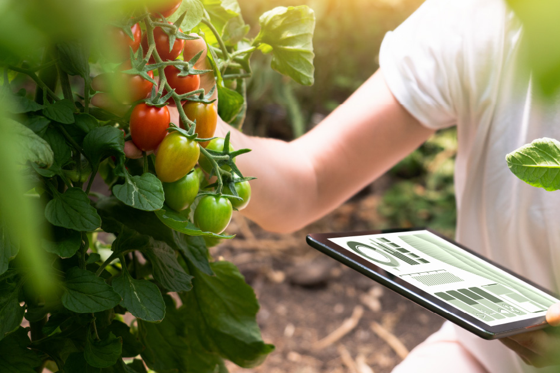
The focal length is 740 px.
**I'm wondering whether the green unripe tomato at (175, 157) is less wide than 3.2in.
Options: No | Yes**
Yes

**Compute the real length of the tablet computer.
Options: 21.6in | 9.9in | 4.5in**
9.9in

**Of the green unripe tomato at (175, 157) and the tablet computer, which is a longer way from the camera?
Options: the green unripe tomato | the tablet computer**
the tablet computer

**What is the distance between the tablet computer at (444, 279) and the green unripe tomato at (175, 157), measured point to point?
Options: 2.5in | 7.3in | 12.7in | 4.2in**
12.7in

